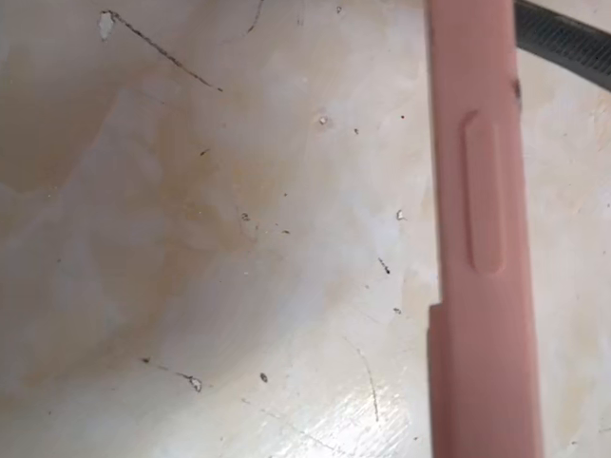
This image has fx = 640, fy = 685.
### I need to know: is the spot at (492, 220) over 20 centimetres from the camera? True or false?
False

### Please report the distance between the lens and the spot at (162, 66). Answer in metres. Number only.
0.185

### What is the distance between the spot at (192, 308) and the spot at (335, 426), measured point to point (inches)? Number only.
2.2

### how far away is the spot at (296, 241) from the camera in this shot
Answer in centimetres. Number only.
19.8

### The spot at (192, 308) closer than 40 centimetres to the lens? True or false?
True

